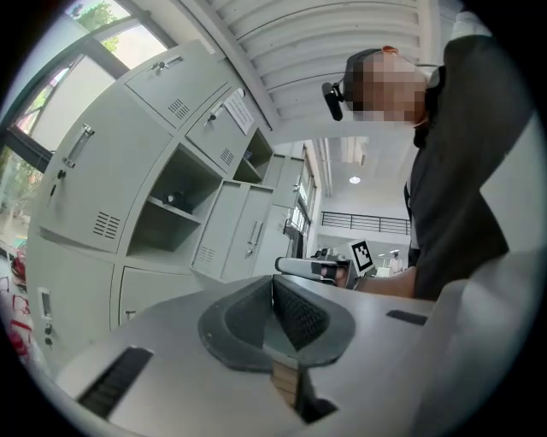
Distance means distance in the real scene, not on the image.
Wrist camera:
Q: distance between the spot at pixel (273, 137) and the spot at pixel (301, 161)? A rough figure will do.
=> 47 in.
Q: distance between the spot at pixel (198, 170) and the spot at pixel (344, 280)? A rough figure will do.
=> 27 in.
Q: distance between the spot at pixel (335, 194) and the spot at pixel (155, 222)? A rough figure will do.
=> 289 in.
What's the depth to the spot at pixel (365, 154)? A rough figure will do.
=> 161 in.
distance from camera to the spot at pixel (198, 170)? A rough figure will do.
=> 21 in.
